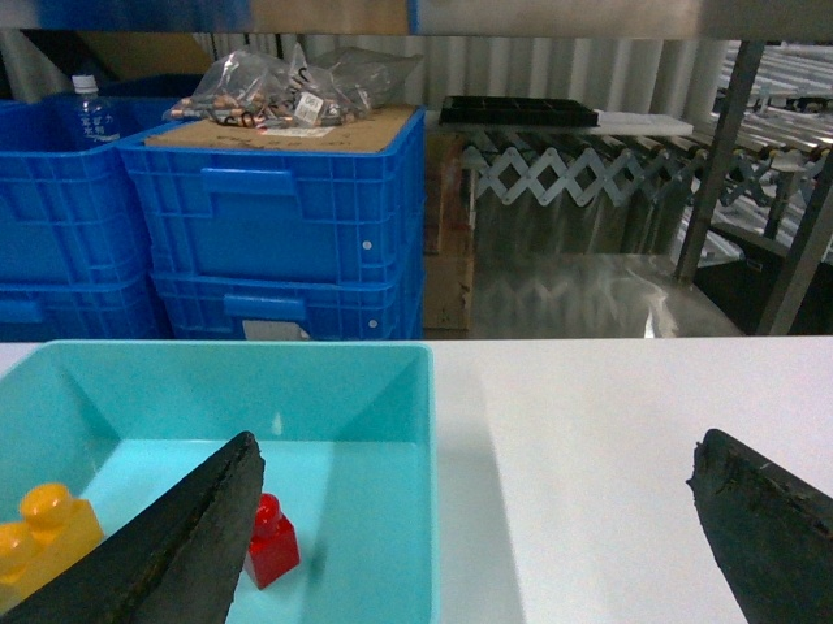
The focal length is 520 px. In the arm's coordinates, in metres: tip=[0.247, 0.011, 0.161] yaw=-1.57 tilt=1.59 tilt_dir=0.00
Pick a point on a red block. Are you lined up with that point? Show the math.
Red block: pixel (275, 544)
Spot straight below the gripper: below the picture
Error right in the picture ~ -0.106 m
Error up in the picture ~ 0.147 m
Picture right, in the arm's axes = (cos(yaw), sin(yaw)) = (cos(-1.57), sin(-1.57)) = (0.001, -1.000)
Picture up, in the arm's axes = (-sin(yaw), cos(yaw)) = (1.000, 0.001)
Move = error right * picture right + error up * picture up = -0.106 * (0.001, -1.000) + 0.147 * (1.000, 0.001) = (0.147, 0.106) m
Target = tip + move = (0.247, 0.011) + (0.147, 0.106) = (0.394, 0.117) m
Length of the move = sqrt(0.147**2 + 0.106**2) = 0.181 m
Lined up (within 0.02 m)? 0.181 >= 0.02, so no
